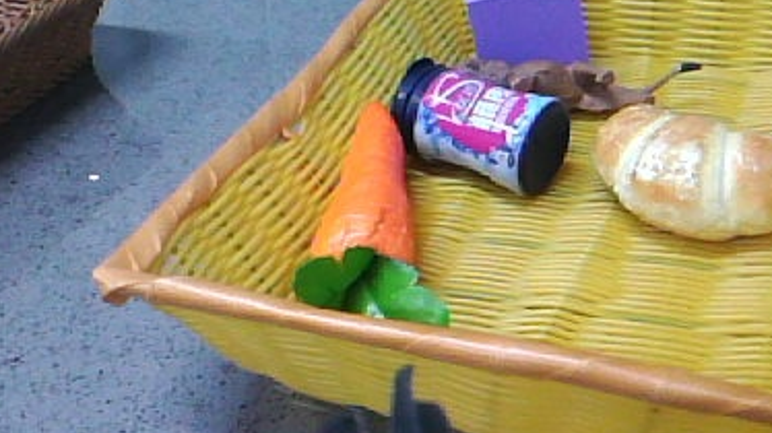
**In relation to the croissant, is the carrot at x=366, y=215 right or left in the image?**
left

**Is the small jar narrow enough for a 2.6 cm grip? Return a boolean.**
false

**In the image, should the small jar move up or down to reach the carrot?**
down

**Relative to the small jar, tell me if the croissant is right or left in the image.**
right

